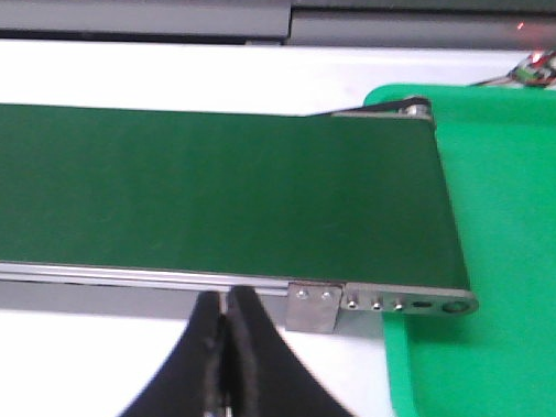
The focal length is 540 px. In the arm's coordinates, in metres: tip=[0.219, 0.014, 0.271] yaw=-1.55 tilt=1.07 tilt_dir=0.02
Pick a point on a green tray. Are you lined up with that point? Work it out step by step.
Green tray: at (500, 262)
Going straight down, the gripper lands: below the picture
Offset right in the picture ~ 0.206 m
Offset up in the picture ~ 0.173 m
Picture right, in the arm's axes = (cos(yaw), sin(yaw)) = (cos(-1.55), sin(-1.55)) = (0.021, -1.000)
Picture up, in the arm's axes = (-sin(yaw), cos(yaw)) = (1.000, 0.021)
Move = offset right * picture right + offset up * picture up = 0.206 * (0.021, -1.000) + 0.173 * (1.000, 0.021) = (0.177, -0.202) m
New position = tip + move = (0.219, 0.014) + (0.177, -0.202) = (0.396, -0.188) m
Distance to move = sqrt(0.177**2 + (-0.202)**2) = 0.269 m
Lined up (within 0.02 m)? 0.269 >= 0.02, so no
